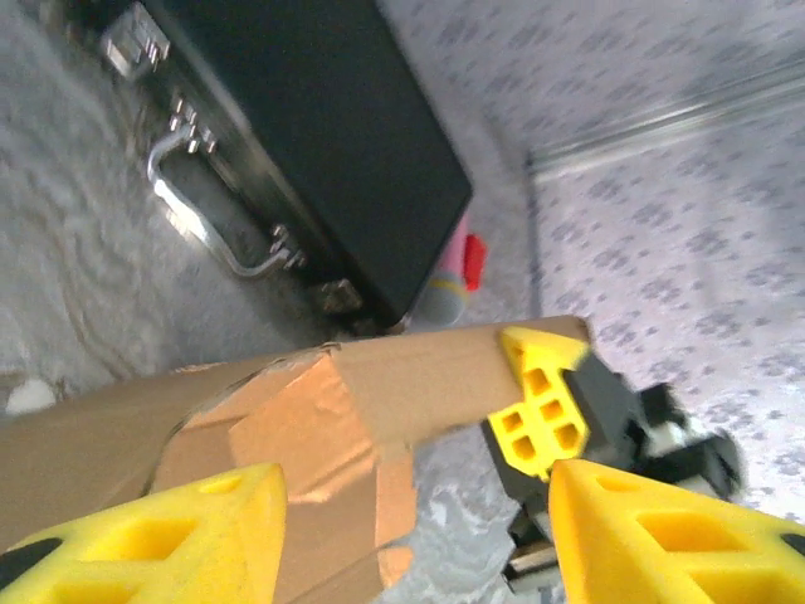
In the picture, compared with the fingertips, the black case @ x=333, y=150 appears higher.
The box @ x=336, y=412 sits 51 mm from the gripper's fingertips.
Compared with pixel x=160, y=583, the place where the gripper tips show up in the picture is higher.
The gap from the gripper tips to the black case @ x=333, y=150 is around 287 mm.
